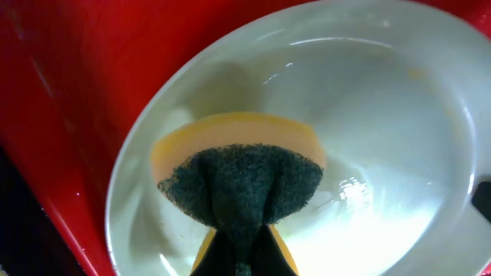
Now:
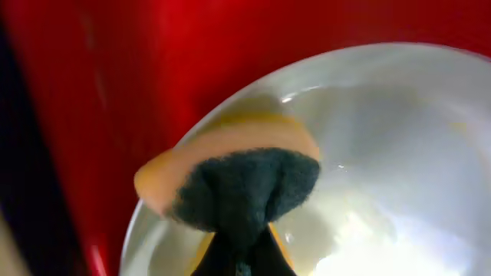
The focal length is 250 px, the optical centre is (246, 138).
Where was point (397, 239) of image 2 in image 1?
[355, 198]
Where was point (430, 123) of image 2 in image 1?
[376, 80]
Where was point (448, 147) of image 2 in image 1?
[397, 103]
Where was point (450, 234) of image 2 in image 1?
[408, 188]
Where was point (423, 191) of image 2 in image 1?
[376, 149]
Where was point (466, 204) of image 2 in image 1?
[421, 157]
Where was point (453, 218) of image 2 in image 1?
[409, 173]
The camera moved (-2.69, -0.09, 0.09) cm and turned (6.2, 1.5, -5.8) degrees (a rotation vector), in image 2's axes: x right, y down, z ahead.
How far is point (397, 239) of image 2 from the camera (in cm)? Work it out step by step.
In image 1: (355, 198)
Lens distortion: small
With the camera's turn undone = (355, 198) rotated by (-6.2, -1.5, 5.8) degrees = (343, 237)
Shift in x = 343 - 397 = -54 px
Pixels from centre = 343 - 246 = 97 px
Depth = (focal length * move right - pixels from centre * move ahead) / shift = (250 * (-2.69) - 97 * 0.09) / (-54) = (-672.5 - 8.73) / (-54) = -681.23 / (-54) = 12.6 cm
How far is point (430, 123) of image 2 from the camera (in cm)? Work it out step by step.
In image 1: (376, 80)
Lens distortion: small
With the camera's turn undone = (376, 80) rotated by (-6.2, -1.5, 5.8) degrees = (369, 121)
Shift in x = 369 - 430 = -61 px
Pixels from centre = 369 - 246 = 123 px
Depth = (focal length * move right - pixels from centre * move ahead) / shift = (250 * (-2.69) - 123 * 0.09) / (-61) = (-672.5 - 11.07) / (-61) = -683.57 / (-61) = 11.2 cm
